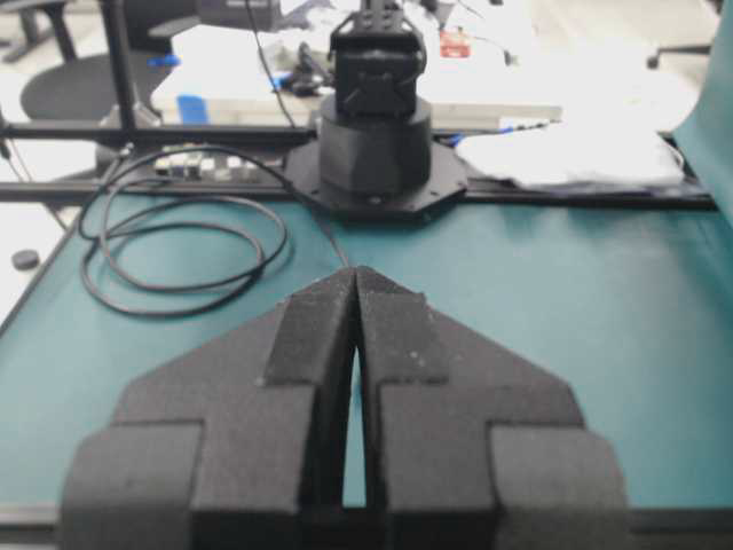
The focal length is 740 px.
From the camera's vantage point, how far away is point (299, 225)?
708mm

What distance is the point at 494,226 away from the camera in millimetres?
715

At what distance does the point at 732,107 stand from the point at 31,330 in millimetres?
595

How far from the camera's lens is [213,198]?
0.750m

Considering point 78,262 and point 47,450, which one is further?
point 78,262

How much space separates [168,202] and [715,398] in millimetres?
528

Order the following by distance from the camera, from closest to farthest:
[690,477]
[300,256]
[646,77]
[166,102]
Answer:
1. [690,477]
2. [300,256]
3. [166,102]
4. [646,77]

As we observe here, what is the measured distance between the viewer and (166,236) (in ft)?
2.313

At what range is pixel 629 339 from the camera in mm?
560

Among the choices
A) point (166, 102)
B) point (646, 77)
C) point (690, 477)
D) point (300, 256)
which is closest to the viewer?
point (690, 477)

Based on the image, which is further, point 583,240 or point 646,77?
point 646,77

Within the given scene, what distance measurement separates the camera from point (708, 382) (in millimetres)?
515

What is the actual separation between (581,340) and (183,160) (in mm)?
459

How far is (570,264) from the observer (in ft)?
2.144

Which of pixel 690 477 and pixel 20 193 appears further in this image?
pixel 20 193

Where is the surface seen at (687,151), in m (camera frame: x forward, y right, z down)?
(0.712, 0.312, -0.128)

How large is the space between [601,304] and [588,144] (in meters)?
0.210

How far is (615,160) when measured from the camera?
0.722 metres

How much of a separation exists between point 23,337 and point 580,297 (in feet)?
1.464

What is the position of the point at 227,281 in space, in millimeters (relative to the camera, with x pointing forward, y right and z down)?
(617, -112, -4)

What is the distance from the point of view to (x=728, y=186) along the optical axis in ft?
2.090

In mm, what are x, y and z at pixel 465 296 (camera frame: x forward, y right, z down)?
(617, 86, 8)

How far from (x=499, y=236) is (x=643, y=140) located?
0.183 meters
